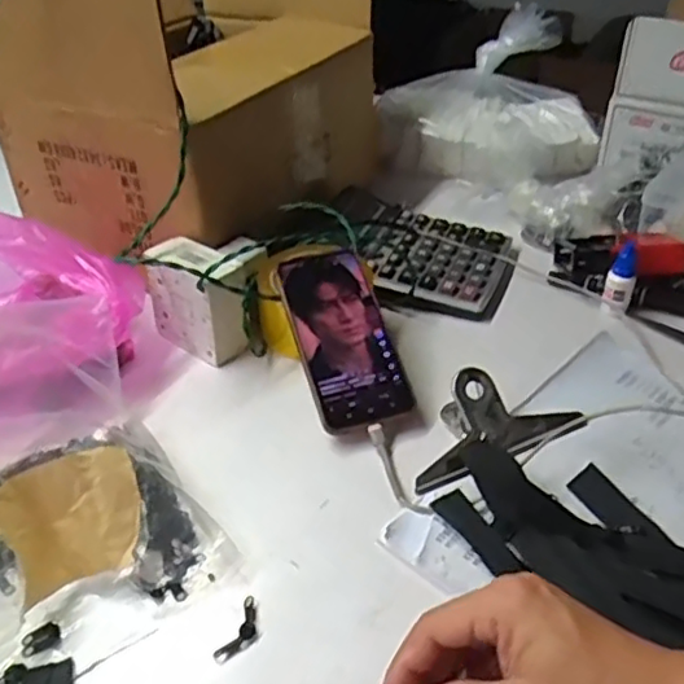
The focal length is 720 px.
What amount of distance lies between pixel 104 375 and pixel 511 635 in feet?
1.184

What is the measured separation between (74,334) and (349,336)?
22.0 centimetres

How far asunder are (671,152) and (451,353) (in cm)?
39.8

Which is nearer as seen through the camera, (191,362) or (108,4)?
(108,4)

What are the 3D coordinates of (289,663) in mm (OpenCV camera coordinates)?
(-30, 185, 416)

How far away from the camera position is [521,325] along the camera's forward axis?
27.46 inches

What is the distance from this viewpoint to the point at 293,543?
48.2 cm

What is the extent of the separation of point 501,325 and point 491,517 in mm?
255

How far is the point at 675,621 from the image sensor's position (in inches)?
16.27

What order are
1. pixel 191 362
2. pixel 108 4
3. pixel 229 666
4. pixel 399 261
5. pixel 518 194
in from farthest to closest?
pixel 518 194
pixel 399 261
pixel 191 362
pixel 108 4
pixel 229 666

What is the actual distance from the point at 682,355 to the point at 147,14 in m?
0.522

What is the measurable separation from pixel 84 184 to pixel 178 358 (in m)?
0.194

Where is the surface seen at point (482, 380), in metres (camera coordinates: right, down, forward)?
(0.106, 0.029, 0.547)

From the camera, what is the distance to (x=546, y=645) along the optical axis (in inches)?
12.96

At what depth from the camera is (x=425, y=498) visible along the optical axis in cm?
50.2

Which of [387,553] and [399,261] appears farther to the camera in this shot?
[399,261]

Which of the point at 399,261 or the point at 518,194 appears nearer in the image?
the point at 399,261

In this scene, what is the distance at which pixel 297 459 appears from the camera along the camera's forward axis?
539 mm

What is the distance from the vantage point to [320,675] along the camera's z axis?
409 millimetres

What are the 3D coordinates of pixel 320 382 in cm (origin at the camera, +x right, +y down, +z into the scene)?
(-1.7, 3.2, 56.8)

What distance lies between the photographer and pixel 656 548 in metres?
0.458

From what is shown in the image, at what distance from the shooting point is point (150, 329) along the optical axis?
68.1cm

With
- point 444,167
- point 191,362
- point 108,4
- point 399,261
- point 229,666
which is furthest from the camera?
point 444,167
